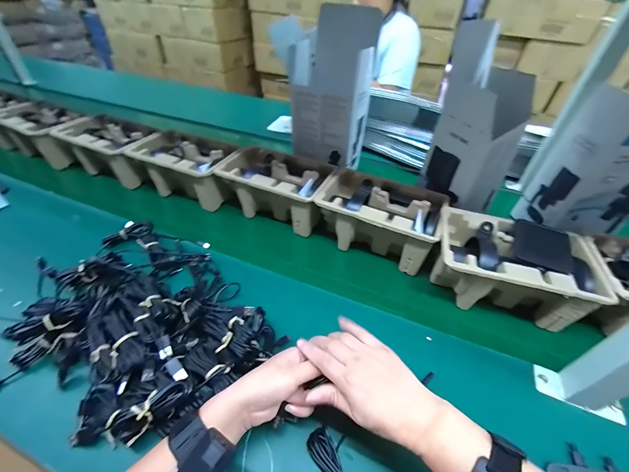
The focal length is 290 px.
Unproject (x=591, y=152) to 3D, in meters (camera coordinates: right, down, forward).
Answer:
(0.482, -0.145, 0.507)

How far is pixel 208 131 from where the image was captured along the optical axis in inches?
58.85

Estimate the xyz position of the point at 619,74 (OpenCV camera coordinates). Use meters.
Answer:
(1.322, -0.699, 1.261)

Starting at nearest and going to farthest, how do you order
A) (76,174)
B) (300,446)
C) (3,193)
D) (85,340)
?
(300,446)
(85,340)
(3,193)
(76,174)

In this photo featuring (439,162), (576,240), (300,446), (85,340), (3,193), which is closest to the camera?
(300,446)

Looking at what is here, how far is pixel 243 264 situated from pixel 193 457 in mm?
338

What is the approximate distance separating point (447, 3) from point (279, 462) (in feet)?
6.517

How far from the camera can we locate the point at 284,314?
0.539 meters

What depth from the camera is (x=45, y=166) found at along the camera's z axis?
2.698ft

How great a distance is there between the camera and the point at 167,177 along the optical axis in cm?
69.4

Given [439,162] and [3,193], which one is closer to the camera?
[439,162]

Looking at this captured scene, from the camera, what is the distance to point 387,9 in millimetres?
1140

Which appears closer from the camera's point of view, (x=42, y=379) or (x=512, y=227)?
(x=42, y=379)

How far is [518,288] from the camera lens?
18.87 inches

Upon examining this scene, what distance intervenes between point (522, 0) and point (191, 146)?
68.76 inches

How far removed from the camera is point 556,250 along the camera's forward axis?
0.461m

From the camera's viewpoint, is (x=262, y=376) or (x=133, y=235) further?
(x=133, y=235)

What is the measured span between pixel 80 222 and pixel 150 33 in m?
2.115

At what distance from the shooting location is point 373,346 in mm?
317

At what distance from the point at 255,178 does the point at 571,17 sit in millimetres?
1840

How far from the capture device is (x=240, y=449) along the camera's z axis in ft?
1.096

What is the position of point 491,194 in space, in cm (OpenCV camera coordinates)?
(37.6, -8.7, 61.9)

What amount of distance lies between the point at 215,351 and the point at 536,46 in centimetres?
200.1
